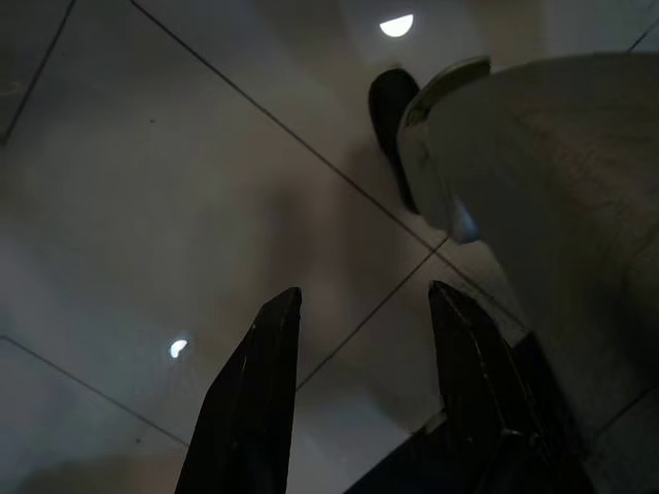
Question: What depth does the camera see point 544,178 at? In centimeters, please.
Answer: 10.0 cm

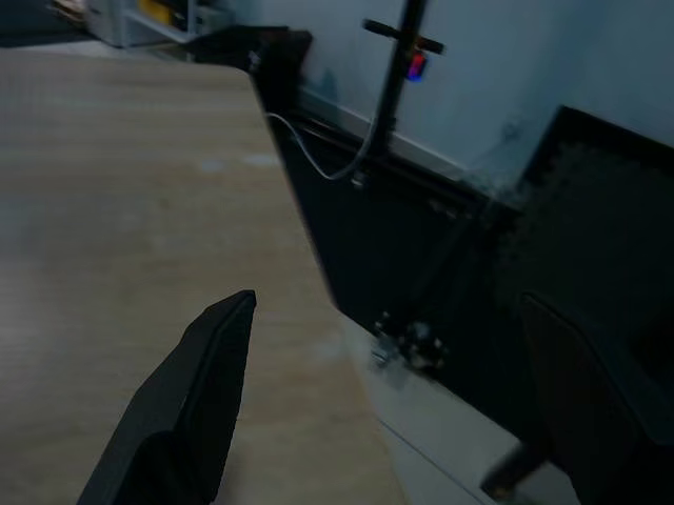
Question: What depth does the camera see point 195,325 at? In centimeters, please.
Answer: 8.9 cm

